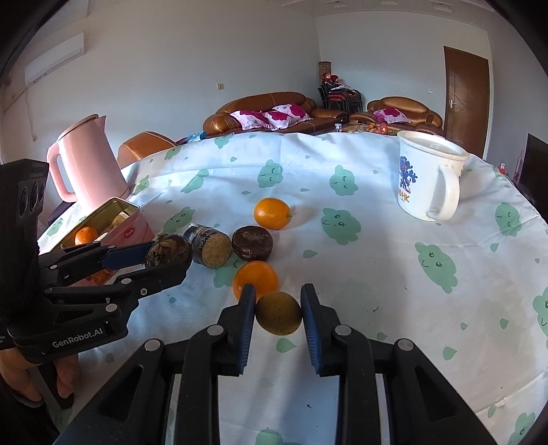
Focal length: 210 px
If you measured from the camera, would the tin near (134,223) or the white printed mug near (428,175) be closer?
white printed mug

Is the camera closer to point (289,60) than to the dull yellow-green citrus near (279,317)?
nope

dist point (279,118) to the dull yellow-green citrus near (279,317), in millimetres? Number only.
2741

Estimate the camera's range to point (232,61). Use millimetres. Number only.
2193

quick check: point (142,266) or point (218,227) closer to cam?
point (142,266)

Point (279,118) is how far from the camera, in millimetres? Number only.
2376

